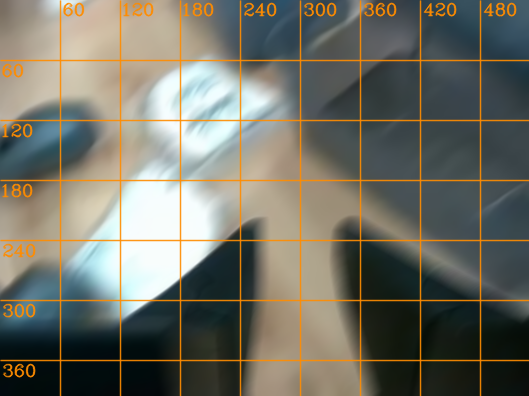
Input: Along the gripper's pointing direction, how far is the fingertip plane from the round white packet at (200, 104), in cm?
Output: 18.0
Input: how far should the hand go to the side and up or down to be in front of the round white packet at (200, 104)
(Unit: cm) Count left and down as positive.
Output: (+5.8, -0.6)
